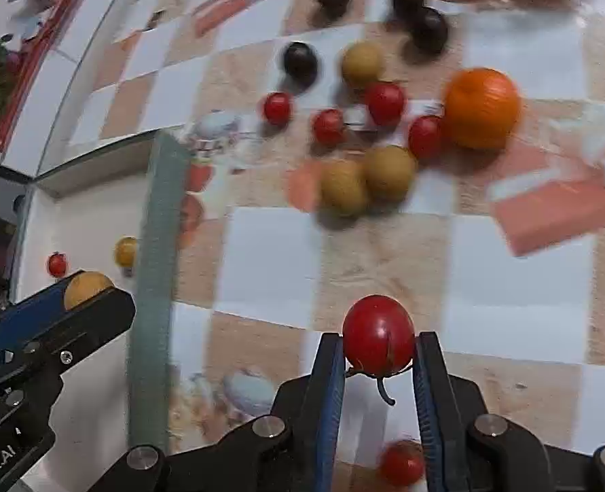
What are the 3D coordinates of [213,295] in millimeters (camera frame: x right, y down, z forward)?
(-54, 29, 245)

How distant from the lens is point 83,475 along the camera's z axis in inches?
10.87

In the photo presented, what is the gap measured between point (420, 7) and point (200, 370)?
251 mm

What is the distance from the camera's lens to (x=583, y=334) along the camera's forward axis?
0.144 m

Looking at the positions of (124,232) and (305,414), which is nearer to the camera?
(305,414)

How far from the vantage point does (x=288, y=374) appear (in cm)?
20.9

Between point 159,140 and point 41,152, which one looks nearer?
point 159,140

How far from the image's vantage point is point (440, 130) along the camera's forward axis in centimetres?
18.2

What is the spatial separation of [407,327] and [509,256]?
0.083 metres

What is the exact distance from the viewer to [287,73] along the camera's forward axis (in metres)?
0.241

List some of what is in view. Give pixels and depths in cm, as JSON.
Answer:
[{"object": "orange", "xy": [482, 108], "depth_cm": 15.8}, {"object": "red tomato", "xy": [378, 336], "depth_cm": 11.1}]

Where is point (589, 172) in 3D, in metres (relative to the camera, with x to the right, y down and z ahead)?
(0.129, -0.034, 0.156)

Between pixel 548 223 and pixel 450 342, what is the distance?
6.9 centimetres

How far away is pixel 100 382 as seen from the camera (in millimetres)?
279

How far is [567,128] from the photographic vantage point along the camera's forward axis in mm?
165

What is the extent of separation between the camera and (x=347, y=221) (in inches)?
8.35

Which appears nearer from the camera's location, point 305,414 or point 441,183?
point 305,414

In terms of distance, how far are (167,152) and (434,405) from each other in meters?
0.231
